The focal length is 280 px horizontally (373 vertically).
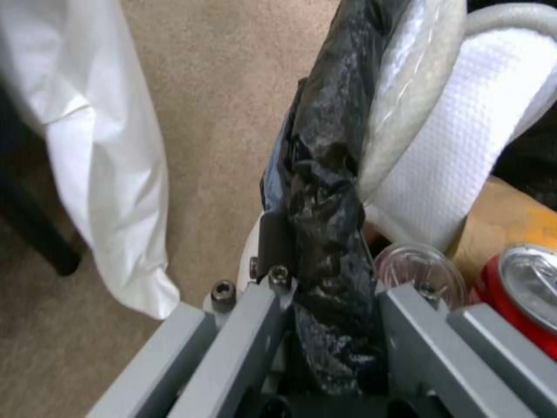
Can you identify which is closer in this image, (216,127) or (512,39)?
(512,39)

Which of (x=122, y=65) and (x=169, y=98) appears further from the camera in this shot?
(x=169, y=98)

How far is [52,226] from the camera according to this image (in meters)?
0.30

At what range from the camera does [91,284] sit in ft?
1.17

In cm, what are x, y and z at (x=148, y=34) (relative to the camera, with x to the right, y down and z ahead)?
(-24.1, -24.3, 53.2)

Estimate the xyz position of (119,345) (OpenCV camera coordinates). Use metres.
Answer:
(-0.189, 0.125, 0.340)

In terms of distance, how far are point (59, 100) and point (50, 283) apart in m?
0.23

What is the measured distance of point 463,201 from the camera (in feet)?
0.57

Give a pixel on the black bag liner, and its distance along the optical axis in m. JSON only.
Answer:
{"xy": [331, 192], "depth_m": 0.094}

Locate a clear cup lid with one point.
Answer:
(417,270)

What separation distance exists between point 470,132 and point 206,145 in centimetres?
38.9

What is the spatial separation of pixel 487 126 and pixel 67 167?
29.2cm

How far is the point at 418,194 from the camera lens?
0.18 meters

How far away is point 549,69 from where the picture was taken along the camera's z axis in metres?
0.14

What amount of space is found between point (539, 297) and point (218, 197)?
0.38 metres

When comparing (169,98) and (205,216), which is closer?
(205,216)

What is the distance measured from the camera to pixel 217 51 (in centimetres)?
55.6

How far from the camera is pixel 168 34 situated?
0.54 meters

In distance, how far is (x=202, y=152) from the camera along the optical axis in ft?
1.53
